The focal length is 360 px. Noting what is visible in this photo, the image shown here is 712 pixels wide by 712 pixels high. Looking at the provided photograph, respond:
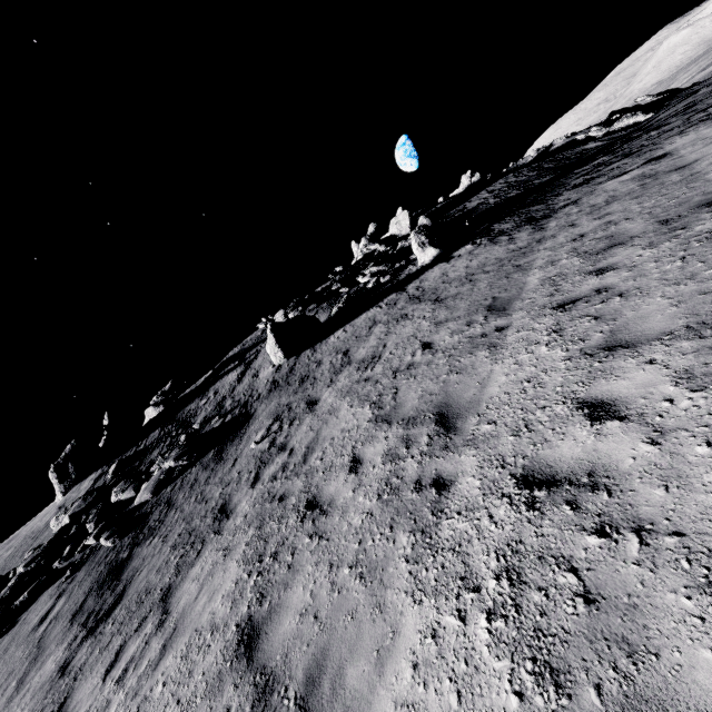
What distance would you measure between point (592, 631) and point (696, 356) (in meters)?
2.75

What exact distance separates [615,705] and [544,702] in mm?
387

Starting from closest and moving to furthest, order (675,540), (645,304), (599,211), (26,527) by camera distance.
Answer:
(675,540) < (645,304) < (599,211) < (26,527)

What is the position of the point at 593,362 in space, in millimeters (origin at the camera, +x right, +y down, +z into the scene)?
(2968, 76, 4449)

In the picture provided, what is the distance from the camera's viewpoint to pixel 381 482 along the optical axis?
5.57 meters

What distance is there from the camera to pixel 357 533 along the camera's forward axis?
16.0 ft

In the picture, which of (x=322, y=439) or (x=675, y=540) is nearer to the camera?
(x=675, y=540)

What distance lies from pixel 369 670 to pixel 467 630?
3.46 ft

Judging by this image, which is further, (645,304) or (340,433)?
(340,433)

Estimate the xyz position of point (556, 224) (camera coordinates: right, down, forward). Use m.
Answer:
(6.86, -4.50, 12.16)

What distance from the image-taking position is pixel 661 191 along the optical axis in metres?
8.18

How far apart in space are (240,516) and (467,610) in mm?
6527

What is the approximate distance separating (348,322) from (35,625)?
15.1 metres

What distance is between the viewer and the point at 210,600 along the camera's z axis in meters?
5.96

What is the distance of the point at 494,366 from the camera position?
6324mm

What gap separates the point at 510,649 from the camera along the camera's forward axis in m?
2.46

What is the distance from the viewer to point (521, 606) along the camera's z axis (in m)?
2.63

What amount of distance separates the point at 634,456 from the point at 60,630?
43.7 feet

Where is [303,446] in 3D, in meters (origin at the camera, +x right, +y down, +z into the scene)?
(-1.37, 2.35, 9.23)

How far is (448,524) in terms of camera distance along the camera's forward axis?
3.93 metres

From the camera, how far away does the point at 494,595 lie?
2857 mm

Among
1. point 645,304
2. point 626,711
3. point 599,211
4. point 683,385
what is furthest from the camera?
point 599,211

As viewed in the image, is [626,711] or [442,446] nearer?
[626,711]
